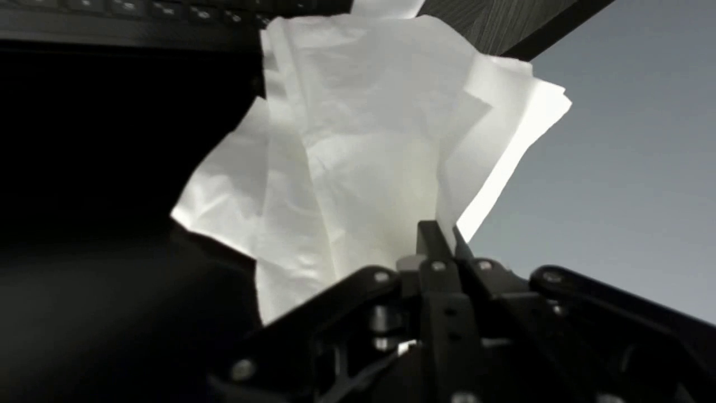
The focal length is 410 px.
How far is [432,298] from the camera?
0.103 m

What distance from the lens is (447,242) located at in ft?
0.482

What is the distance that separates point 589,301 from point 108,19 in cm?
24.0

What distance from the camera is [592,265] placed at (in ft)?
4.578

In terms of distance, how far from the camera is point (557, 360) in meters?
0.080

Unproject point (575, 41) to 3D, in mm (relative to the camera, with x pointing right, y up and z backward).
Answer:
(790, 594, -1514)

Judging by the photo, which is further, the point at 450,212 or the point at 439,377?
the point at 450,212

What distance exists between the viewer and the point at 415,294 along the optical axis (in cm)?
12.1

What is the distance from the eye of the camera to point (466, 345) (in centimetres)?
8.6

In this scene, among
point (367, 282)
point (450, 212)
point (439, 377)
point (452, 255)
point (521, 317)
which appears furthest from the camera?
point (450, 212)

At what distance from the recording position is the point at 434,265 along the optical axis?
127 millimetres

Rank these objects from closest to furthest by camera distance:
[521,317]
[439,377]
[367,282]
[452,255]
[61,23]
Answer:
[439,377]
[521,317]
[367,282]
[452,255]
[61,23]

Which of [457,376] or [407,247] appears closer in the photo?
[457,376]

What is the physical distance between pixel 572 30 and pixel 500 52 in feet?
0.849

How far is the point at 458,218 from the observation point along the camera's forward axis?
16.0cm

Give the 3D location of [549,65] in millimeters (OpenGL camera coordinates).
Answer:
(715, 521, -1556)

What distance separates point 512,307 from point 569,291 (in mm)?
25

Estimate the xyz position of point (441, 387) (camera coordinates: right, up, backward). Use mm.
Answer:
(14, -32, -72)

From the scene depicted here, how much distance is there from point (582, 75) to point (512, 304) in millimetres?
1637

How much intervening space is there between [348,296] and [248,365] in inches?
1.28

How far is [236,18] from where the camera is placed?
0.234 metres

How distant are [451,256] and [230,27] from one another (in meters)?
0.186
